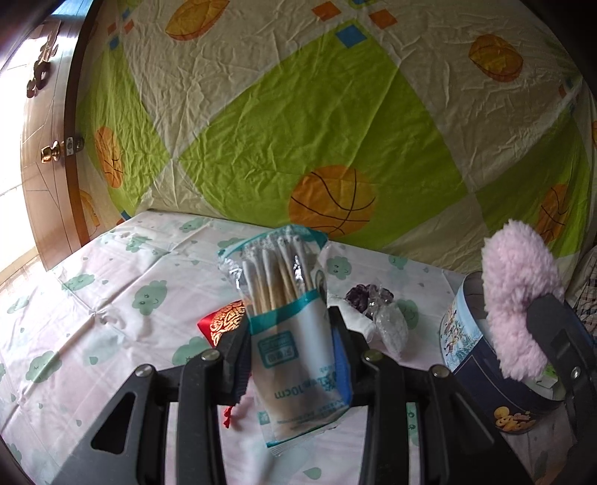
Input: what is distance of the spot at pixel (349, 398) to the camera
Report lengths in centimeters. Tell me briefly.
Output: The camera is separated from the spot at pixel (349, 398) by 6.8 cm.
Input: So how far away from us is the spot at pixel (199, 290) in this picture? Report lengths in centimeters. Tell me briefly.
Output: The spot at pixel (199, 290) is at a depth of 27.9 cm.
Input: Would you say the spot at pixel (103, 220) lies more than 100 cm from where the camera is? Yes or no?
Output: no
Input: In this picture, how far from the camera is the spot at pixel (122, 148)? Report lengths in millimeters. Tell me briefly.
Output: From the viewpoint of this photo, the spot at pixel (122, 148) is 383 mm away.
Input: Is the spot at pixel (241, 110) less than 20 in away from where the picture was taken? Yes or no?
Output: yes
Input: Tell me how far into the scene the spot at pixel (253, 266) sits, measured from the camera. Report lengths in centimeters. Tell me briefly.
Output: The distance between the lens and the spot at pixel (253, 266) is 11.5 cm.
